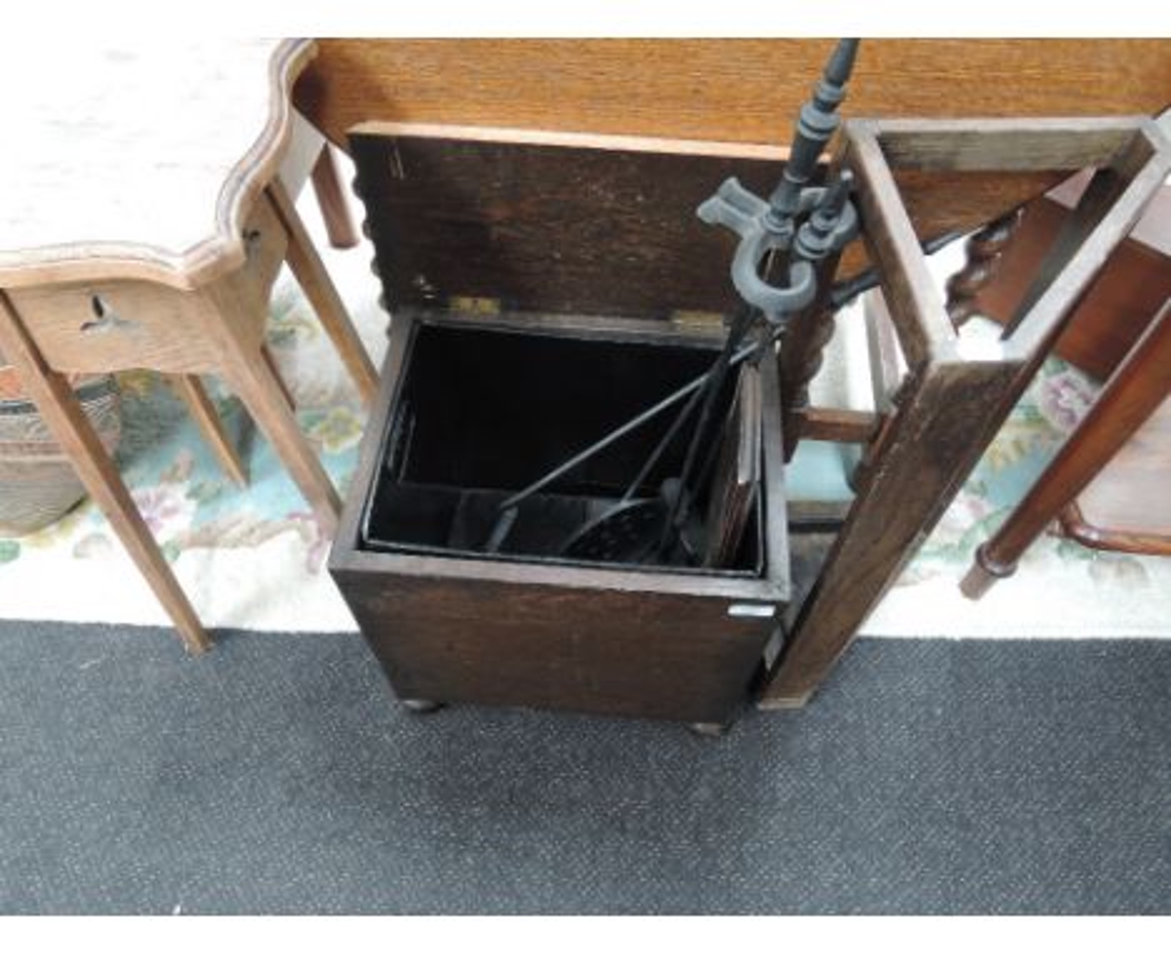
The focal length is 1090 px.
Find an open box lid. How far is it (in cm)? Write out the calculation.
Position in the image: (551, 218)
Edges: (366, 208), (766, 193)
Size in the image = sqrt((766 - 366)^2 + (208 - 193)^2) = 400 px
Real size: about 38.2 cm
Distance = focal length * real size / size in the image = 1090 * 38.2 / 400 = 104.1 cm
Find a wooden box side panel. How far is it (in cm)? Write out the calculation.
Position in the image: (559, 644)
Edges: (359, 619), (759, 664)
Size in the image = sqrt((759 - 359)^2 + (664 - 619)^2) = 403 px
Real size: about 38.0 cm
Distance = focal length * real size / size in the image = 1090 * 38.0 / 403 = 102.8 cm
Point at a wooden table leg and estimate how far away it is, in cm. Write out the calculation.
Position in the image: (324, 294)
Edges: (271, 183), (371, 399)
Size in the image = sqrt((371 - 271)^2 + (399 - 183)^2) = 238 px
Real size: about 25.4 cm
Distance = focal length * real size / size in the image = 1090 * 25.4 / 238 = 116.3 cm
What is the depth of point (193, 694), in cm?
125.1
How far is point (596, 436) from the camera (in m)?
1.25
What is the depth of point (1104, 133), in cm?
89.0
